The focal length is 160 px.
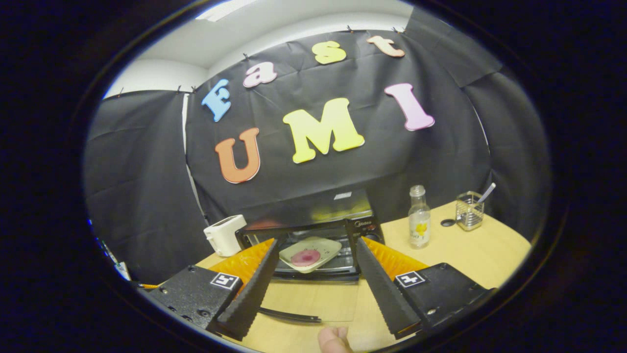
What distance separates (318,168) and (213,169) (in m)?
0.66

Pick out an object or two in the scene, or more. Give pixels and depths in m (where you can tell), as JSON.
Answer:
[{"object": "small clear bottle", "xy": [419, 217]}, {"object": "door", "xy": [313, 301]}, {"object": "wire holder", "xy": [469, 210]}, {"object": "dark lid", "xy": [447, 222]}, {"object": "oven", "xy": [313, 239], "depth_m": 0.427}]

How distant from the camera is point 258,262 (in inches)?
3.94

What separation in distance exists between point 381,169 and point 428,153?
0.807 feet

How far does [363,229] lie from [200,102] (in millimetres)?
1372

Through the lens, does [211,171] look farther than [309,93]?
Yes

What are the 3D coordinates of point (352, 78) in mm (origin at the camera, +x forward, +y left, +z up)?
(639, -197, 600)

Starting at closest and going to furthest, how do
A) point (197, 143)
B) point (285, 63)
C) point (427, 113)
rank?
point (427, 113), point (285, 63), point (197, 143)

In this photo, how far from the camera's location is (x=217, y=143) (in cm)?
83.0

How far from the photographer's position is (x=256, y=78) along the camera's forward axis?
737 millimetres

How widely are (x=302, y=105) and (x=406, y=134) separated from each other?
1.704ft

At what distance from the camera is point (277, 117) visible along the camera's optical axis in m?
0.74

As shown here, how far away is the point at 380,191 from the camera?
0.63 metres

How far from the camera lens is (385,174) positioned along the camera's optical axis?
24.33 inches

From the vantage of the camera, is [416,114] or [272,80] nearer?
[416,114]

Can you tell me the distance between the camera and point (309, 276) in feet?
0.94

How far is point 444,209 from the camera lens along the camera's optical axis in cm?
42.4

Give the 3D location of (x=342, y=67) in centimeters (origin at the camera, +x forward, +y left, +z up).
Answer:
(64.0, -15.1, 69.5)
